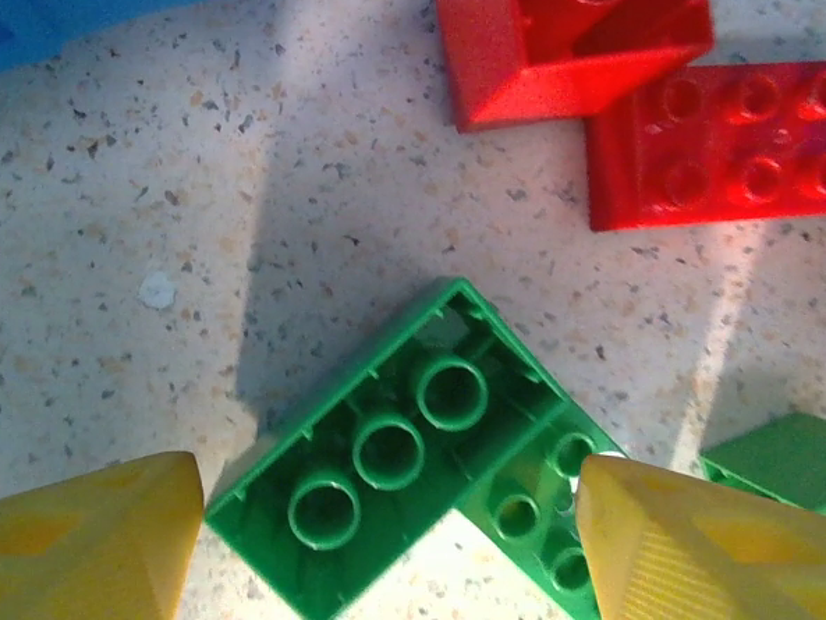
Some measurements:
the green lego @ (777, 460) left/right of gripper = right
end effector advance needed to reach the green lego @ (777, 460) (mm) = 23
